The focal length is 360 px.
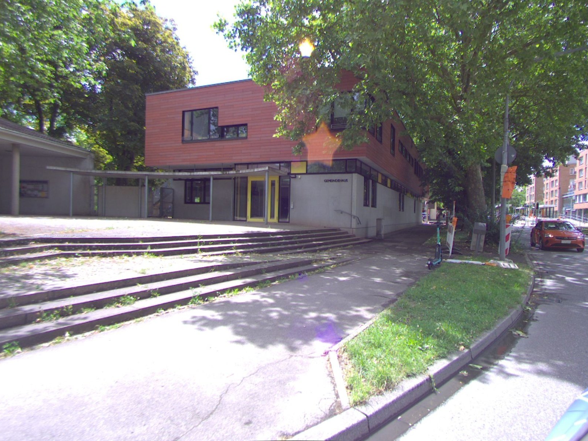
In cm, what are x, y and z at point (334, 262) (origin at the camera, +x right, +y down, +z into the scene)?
(107, 107, 965)

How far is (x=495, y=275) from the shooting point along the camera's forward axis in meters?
8.09

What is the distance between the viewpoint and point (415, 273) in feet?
28.0

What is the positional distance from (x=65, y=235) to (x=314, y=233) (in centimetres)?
899

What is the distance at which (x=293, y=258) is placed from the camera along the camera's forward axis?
910cm

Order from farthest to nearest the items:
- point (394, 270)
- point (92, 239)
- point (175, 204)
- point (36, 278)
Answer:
point (175, 204), point (394, 270), point (92, 239), point (36, 278)

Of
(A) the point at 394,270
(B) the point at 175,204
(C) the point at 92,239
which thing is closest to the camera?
(C) the point at 92,239

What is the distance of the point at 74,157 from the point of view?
76.2ft

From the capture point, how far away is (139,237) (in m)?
8.48

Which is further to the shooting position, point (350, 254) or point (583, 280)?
point (350, 254)

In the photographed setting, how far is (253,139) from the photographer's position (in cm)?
1986

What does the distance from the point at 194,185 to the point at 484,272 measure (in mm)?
22029

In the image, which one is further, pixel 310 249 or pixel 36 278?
pixel 310 249

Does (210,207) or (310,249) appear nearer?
(310,249)

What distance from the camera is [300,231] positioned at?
14679 millimetres

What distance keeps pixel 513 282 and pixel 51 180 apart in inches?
1007

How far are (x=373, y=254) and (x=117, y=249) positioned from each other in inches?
302

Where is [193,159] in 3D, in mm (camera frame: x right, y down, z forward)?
(-5912, -3486, 21567)

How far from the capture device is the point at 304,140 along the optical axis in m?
15.3

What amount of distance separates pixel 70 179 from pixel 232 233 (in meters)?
14.7

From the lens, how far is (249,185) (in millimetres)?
20703

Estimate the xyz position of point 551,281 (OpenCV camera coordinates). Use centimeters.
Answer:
(617, 142, 872)

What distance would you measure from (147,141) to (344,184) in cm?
1305
